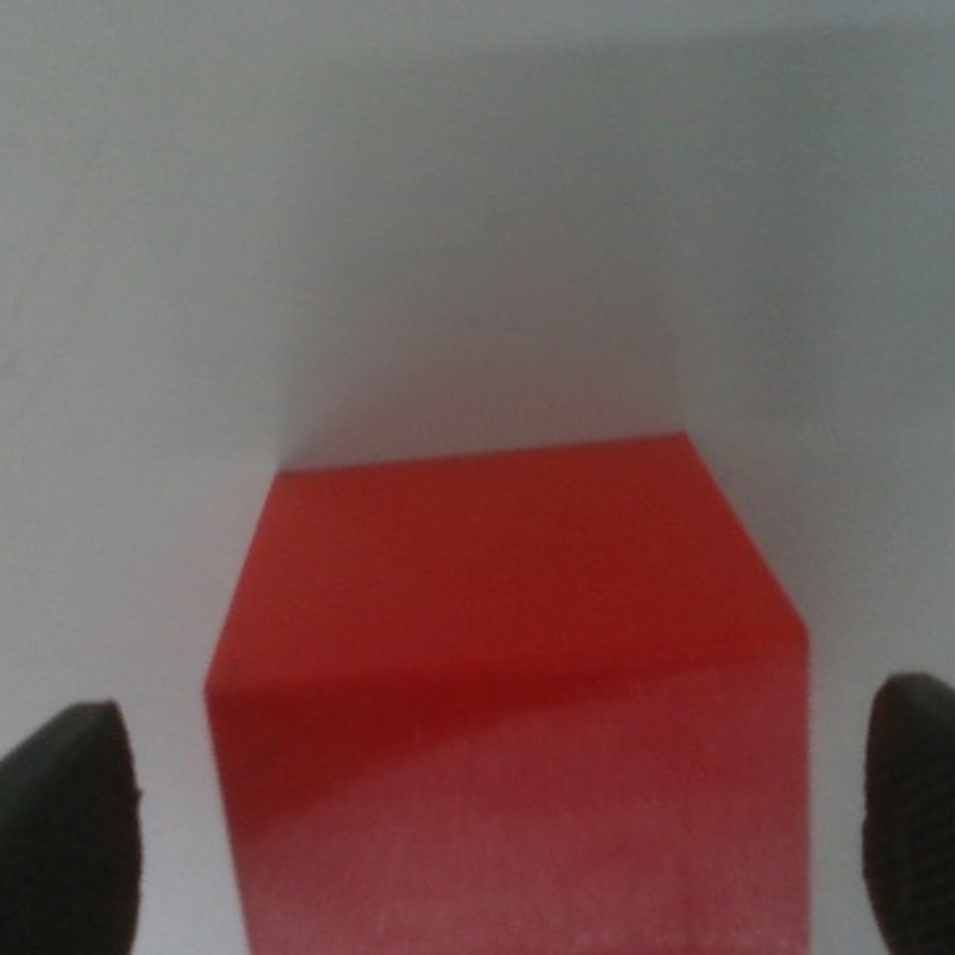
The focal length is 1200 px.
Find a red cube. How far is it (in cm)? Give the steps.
Location: (513, 693)
Endpoints: (208, 693), (807, 693)
Apparent span = 807 - 208 = 599 px
True span ≈ 4.8 cm
Depth = focal length * true span / apparent span = 1200 * 4.8 / 599 = 9.6 cm
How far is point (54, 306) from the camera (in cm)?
13.0
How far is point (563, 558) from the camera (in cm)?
11.3
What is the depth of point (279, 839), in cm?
9.8
